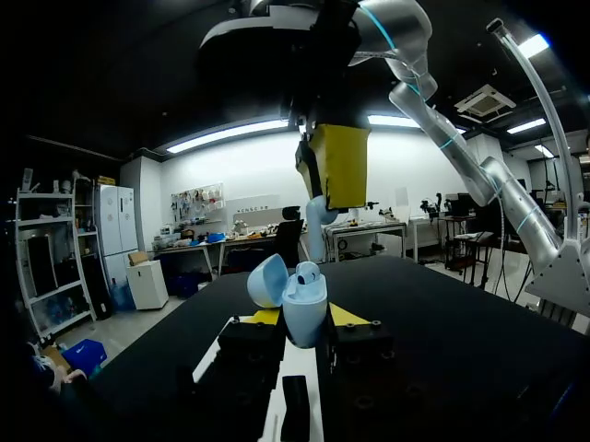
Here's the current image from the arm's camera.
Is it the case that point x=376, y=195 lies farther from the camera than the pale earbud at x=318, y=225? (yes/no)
Yes
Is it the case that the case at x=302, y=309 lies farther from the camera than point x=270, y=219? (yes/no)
No
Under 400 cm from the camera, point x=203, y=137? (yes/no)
Yes
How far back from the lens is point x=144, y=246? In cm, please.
247.9 cm
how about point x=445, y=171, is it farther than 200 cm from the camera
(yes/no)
Yes
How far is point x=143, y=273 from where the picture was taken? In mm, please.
1773 mm
